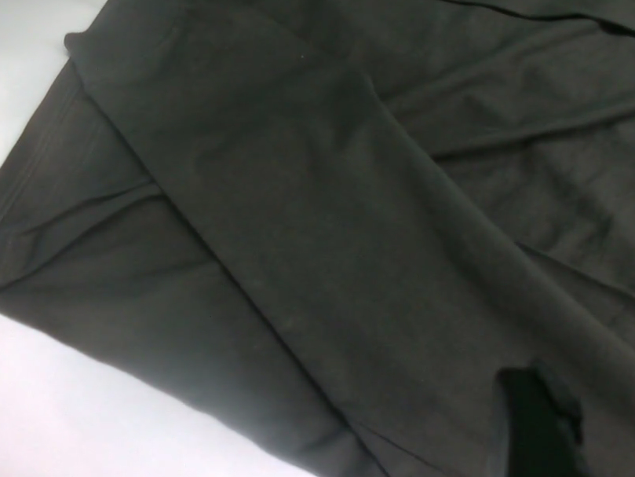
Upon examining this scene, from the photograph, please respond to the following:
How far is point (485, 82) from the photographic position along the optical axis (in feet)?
1.411

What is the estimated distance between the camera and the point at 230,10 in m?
0.497

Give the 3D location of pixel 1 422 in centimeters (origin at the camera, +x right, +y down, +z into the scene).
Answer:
(-18.2, 10.6, 42.1)

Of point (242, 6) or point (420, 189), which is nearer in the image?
point (420, 189)

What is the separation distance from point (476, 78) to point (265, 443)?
0.810 ft

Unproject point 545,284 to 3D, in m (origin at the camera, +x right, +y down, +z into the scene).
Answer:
(0.121, 0.024, 0.375)

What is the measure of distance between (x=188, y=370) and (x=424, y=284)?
0.142m

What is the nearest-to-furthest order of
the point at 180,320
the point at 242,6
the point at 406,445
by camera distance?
the point at 406,445 → the point at 180,320 → the point at 242,6

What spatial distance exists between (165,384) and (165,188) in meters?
0.123

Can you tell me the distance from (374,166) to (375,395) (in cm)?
13.5

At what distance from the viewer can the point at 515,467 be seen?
86 mm

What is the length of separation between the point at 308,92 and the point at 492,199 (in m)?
0.137

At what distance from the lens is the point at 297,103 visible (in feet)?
1.493

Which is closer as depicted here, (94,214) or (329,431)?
(329,431)

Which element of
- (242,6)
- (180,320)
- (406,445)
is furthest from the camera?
(242,6)

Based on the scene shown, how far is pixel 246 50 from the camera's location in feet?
1.578

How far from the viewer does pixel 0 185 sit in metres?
0.485

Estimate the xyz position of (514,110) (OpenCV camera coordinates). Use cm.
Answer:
(11.7, -7.6, 41.8)

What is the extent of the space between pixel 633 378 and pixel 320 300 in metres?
0.167

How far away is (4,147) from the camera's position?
0.498 m

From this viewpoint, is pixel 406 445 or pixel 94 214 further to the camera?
pixel 94 214

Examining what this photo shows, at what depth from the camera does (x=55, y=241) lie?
45.6cm

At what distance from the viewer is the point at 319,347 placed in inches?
15.47
